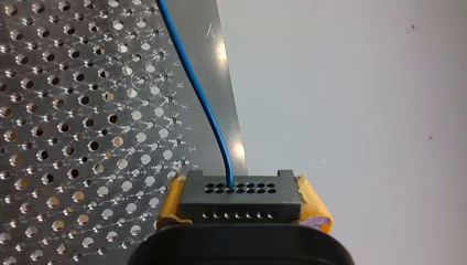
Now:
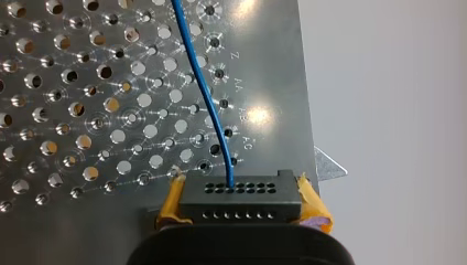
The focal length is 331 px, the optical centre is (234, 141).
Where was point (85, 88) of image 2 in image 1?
[84, 181]
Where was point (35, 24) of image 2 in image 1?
[50, 140]
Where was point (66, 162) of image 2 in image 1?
[71, 235]
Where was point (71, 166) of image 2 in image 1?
[74, 237]
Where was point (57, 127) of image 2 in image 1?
[64, 210]
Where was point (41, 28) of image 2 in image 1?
[54, 142]
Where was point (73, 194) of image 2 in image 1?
[75, 259]
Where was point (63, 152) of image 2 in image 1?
[68, 228]
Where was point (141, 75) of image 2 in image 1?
[125, 168]
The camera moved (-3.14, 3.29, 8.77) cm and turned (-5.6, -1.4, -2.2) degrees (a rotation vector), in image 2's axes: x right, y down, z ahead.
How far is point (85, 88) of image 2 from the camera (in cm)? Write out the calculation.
Same point in image 1: (84, 181)
Lens distortion: small
With the camera's turn undone = (84, 181) rotated by (5.6, 1.4, 2.2) degrees = (94, 143)
Disparity in y = 143 - 88 = 55 px
Pixels from centre = 143 - 141 = 2 px
Depth = (focal length * move down - pixels from centre * move ahead) / disparity = (331 * 3.29 - 2 * 8.77) / 55 = (1088.99 - 17.54) / 55 = 1071.45 / 55 = 19.5 cm
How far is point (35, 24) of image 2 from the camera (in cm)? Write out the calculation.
Same point in image 1: (50, 140)
Lens distortion: small
With the camera's turn undone = (50, 140) rotated by (5.6, 1.4, 2.2) degrees = (60, 101)
Disparity in y = 101 - 24 = 77 px
Pixels from centre = 101 - 141 = -40 px
Depth = (focal length * move down - pixels from centre * move ahead) / disparity = (331 * 3.29 - (-40) * 8.77) / 77 = (1088.99 - (-350.8)) / 77 = 1439.79 / 77 = 18.7 cm
